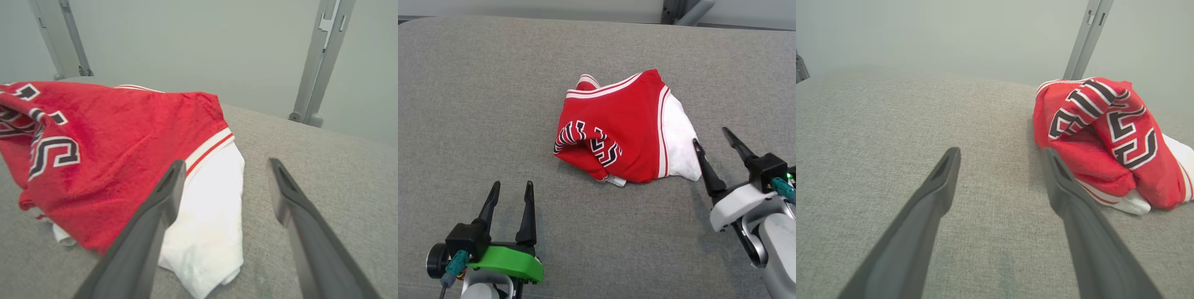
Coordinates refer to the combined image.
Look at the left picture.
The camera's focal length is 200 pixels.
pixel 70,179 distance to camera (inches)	6.1
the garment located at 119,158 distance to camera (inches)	6.5
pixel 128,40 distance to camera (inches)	32.2
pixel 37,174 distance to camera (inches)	5.9
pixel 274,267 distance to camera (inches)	5.7
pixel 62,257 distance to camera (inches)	6.6
